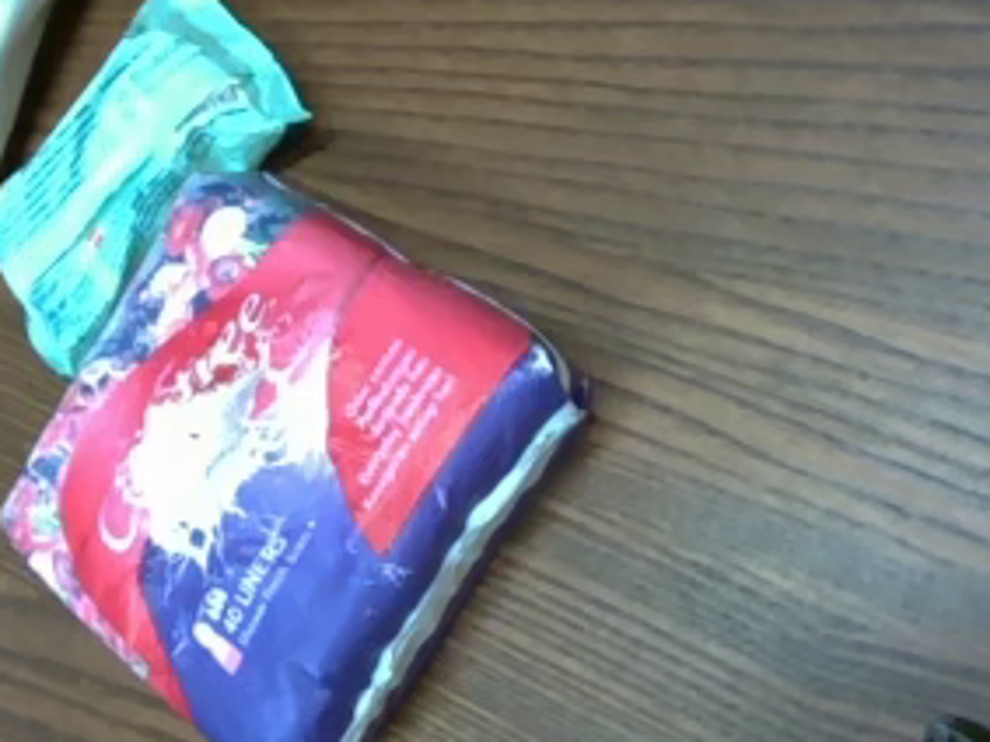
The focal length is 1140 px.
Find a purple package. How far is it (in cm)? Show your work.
Pixel: (316, 418)
Opposite edges: (137, 673), (407, 268)
Size in pixels = √((407 − 137)² + (673 − 268)²) = 487 px
Real size ≈ 13.1 cm
Depth = focal length × real size / size in pixels = 1140 × 13.1 / 487 = 30.7 cm
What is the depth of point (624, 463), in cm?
30.4
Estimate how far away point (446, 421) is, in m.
0.272
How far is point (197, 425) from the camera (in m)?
0.298
